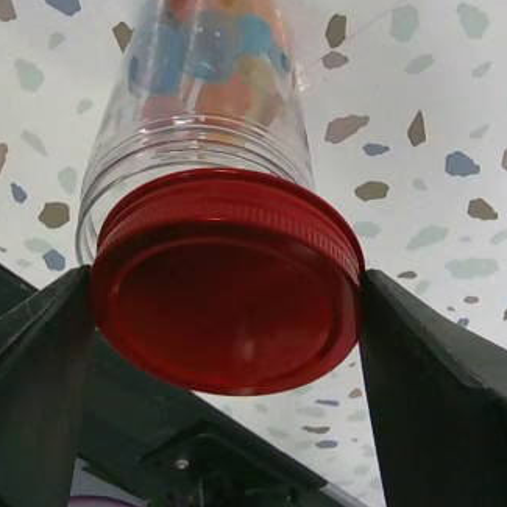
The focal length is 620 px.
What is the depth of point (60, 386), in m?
0.113
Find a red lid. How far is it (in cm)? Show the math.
Position in the image: (228, 270)
Endpoints: (92, 274), (359, 289)
Apparent span = √((359 − 92)² + (289 − 274)²) = 267 px
Physical span ≈ 5.8 cm
Distance = focal length × physical span / apparent span = 620 × 5.8 / 267 = 13.5 cm
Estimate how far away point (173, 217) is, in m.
0.127
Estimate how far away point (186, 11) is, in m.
0.208
